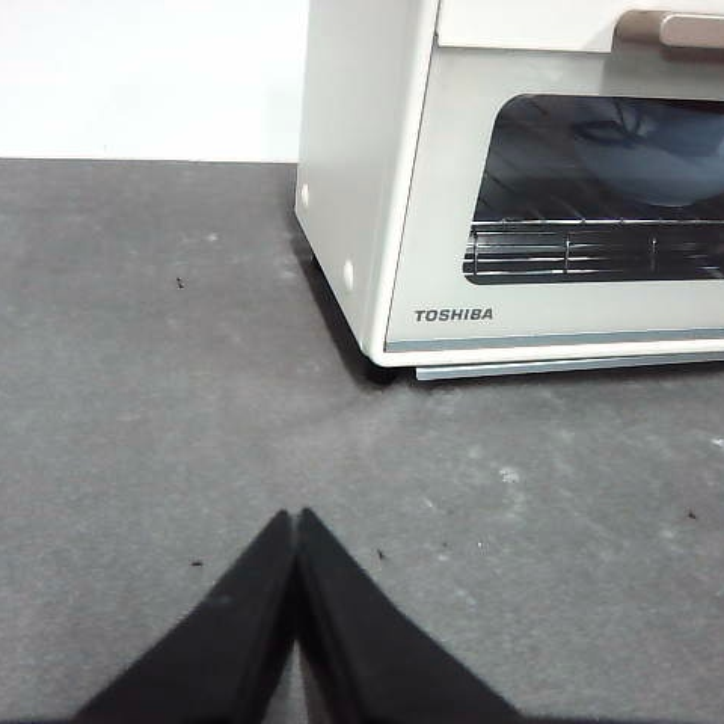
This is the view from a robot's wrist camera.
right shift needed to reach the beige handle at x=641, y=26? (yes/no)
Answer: Yes
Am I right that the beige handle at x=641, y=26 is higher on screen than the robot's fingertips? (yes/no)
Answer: Yes
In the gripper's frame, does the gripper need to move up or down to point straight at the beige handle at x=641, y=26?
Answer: Up
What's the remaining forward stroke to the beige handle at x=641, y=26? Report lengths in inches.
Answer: About 7.3 inches
